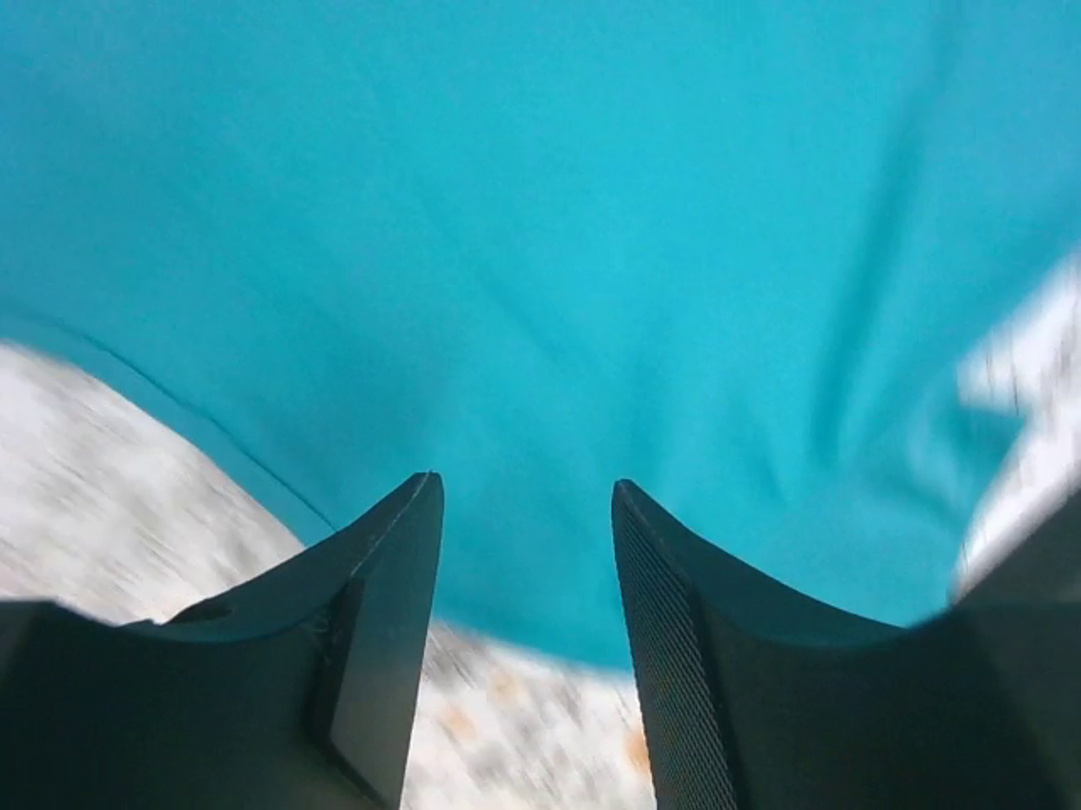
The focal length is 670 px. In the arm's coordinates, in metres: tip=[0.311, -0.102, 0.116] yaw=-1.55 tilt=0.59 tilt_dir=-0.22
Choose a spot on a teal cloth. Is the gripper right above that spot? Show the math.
Teal cloth: pixel (534, 252)
Spot straight below the gripper: (482, 377)
Error right in the picture ≈ 0.019 m
Error up in the picture ≈ 0.046 m
Picture right, in the arm's axes = (cos(yaw), sin(yaw)) = (cos(-1.55), sin(-1.55)) = (0.021, -1.000)
Picture up, in the arm's axes = (-sin(yaw), cos(yaw)) = (1.000, 0.021)
Move = error right * picture right + error up * picture up = 0.019 * (0.021, -1.000) + 0.046 * (1.000, 0.021) = (0.046, -0.018) m
Target = tip + move = (0.311, -0.102) + (0.046, -0.018) = (0.357, -0.120) m
Distance to move = sqrt(0.046^2 + (-0.018)^2) = 0.049 m
Lined up (within 0.02 m)? 0.049 >= 0.02, so no
